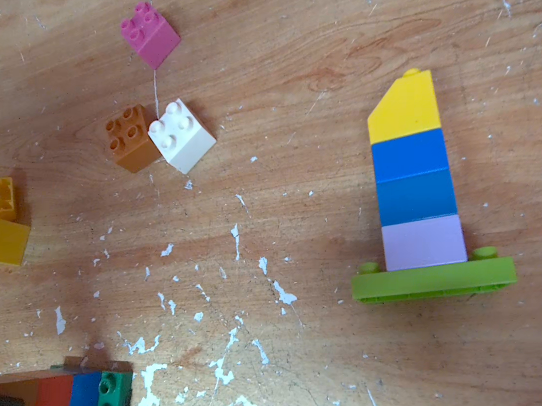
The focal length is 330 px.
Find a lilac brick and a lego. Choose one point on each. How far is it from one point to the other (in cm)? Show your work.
Lilac brick: pixel (427, 243), depth ~ 14.3 cm
Lego: pixel (179, 135), depth ~ 21.8 cm
Difference in the image plane ~ 14.7 cm
Depth difference = 21.8 - 14.3 = 7.5 cm
Total distance = sqrt(difference in the image plane**2 + depth difference**2) = sqrt(14.7**2 + 7.5**2) = 16.5 cm
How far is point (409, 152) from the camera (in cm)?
15.4
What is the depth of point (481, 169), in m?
0.171
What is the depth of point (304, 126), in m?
0.212
